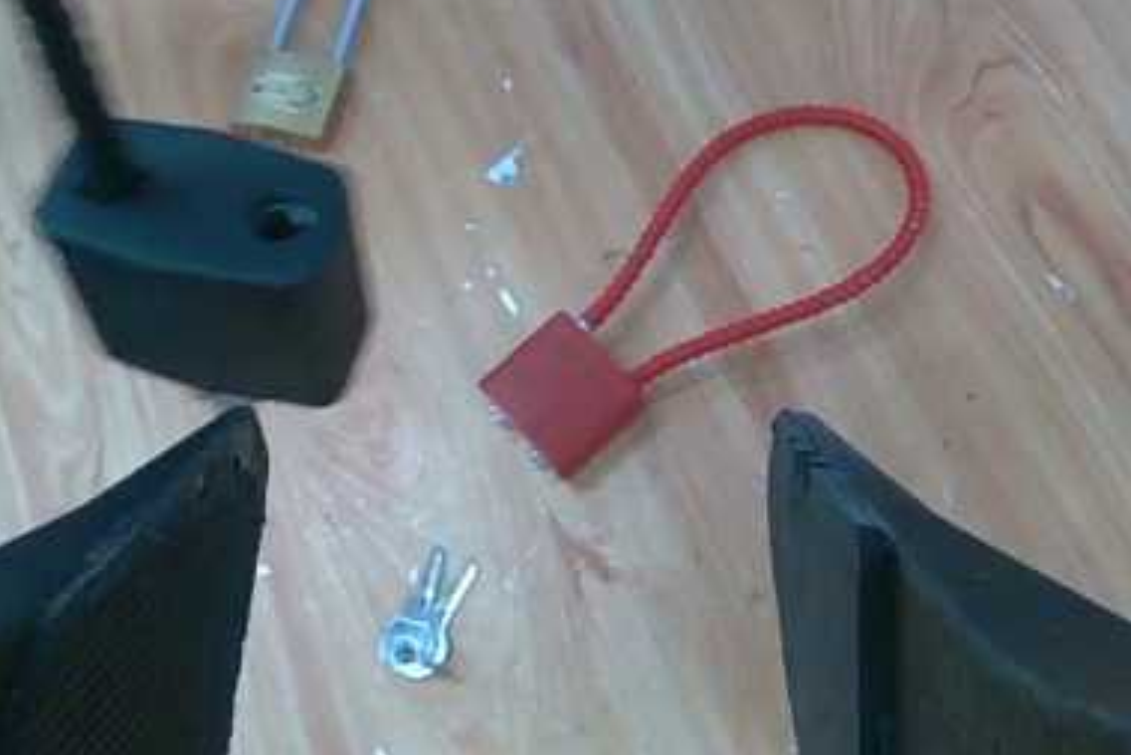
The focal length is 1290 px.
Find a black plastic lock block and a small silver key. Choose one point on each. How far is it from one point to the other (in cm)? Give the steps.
Black plastic lock block: pixel (210, 261), depth ≈ 13.3 cm
Small silver key: pixel (422, 628), depth ≈ 33.2 cm
Difference across the image ≈ 9.3 cm
Depth difference = 33.2 − 13.3 = 19.9 cm
Total distance = √(difference across the image² + depth difference²) = √(9.3² + 19.9²) = 22.0 cm
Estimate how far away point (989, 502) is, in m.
0.331
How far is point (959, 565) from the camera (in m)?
0.098
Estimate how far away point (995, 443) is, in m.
0.337
